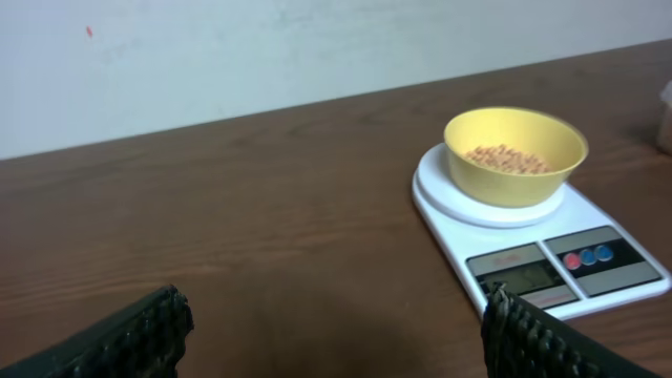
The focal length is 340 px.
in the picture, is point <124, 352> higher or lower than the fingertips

lower

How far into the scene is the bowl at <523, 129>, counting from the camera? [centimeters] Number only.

34.8

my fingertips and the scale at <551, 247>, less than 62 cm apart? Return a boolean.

true

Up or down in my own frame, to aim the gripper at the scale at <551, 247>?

down

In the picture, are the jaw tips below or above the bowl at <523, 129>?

below

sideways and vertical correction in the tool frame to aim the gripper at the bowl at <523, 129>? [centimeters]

18.9 to the right, 2.6 down

